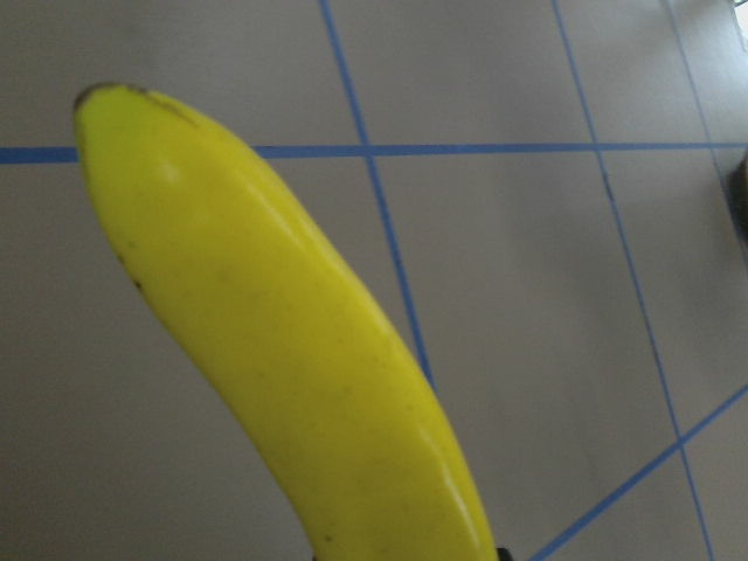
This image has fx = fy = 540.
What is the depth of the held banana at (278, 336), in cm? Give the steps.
True size: about 4.0 cm
Edge pixels: (210, 382), (362, 282)
Size in pixels = sqrt((362 - 210)^2 + (382 - 282)^2) = 182 px
Distance from the camera = focal length * true size / size in pixels = 540 * 4.0 / 182 = 11.9 cm
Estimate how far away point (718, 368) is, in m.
0.815
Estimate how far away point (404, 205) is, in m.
0.495
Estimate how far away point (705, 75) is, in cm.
101.1
